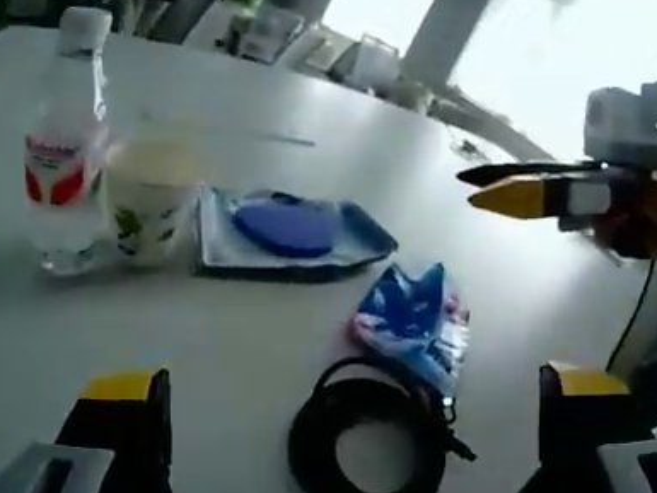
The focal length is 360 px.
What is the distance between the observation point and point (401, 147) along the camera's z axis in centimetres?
85.1

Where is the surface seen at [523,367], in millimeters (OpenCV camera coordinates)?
(212, 138, 343)

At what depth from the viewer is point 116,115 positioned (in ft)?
1.379

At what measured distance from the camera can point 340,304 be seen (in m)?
0.321

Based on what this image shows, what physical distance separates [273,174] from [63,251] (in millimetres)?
304

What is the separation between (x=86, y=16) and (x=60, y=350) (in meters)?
0.192

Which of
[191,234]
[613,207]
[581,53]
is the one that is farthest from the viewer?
[581,53]

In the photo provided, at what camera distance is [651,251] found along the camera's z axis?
0.214m

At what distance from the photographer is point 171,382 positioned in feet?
0.648

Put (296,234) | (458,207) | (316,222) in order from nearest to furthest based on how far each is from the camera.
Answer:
(296,234), (316,222), (458,207)

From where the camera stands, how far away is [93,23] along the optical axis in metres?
0.133

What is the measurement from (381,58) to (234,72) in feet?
5.905

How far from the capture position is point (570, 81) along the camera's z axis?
189.1 cm

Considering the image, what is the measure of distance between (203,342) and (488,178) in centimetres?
26.4

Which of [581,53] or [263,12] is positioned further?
[263,12]

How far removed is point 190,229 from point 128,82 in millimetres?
416

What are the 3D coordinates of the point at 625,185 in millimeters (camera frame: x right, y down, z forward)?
(218, -41, 198)

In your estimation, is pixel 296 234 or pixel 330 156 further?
pixel 330 156

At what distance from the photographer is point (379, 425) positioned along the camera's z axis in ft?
0.754

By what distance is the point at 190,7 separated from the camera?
1247 millimetres

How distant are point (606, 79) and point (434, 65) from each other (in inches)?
58.42

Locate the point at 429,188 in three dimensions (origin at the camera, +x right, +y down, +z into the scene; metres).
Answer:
(0.197, -0.112, 0.683)
